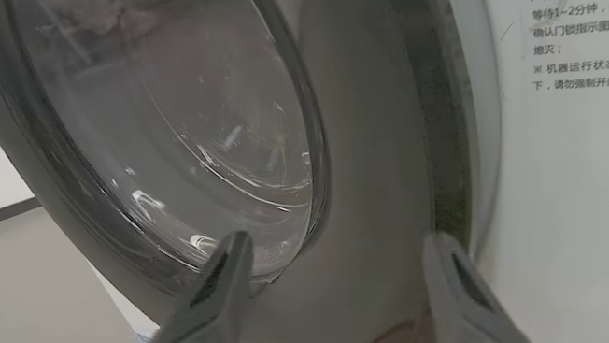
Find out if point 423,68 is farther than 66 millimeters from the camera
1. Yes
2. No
1. Yes
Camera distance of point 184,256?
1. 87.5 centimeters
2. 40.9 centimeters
2. 40.9 centimeters
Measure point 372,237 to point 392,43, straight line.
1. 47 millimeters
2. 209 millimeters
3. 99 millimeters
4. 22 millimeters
3. 99 millimeters
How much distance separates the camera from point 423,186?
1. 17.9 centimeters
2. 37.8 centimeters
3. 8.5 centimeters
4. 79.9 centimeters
1. 17.9 centimeters
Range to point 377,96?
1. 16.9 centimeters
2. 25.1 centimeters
1. 16.9 centimeters
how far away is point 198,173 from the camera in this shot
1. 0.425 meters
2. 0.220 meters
1. 0.425 meters
